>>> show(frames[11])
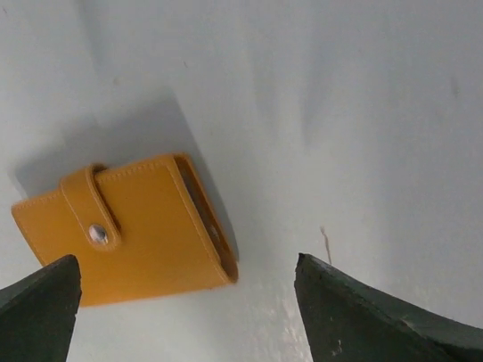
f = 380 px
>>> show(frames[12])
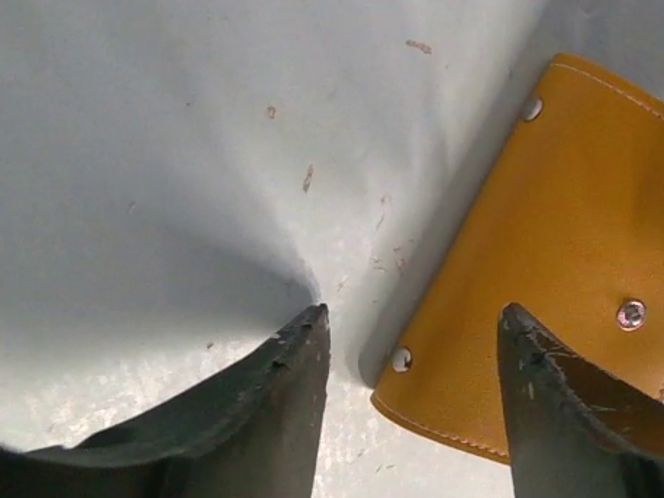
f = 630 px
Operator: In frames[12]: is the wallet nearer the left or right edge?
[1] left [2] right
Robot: 2
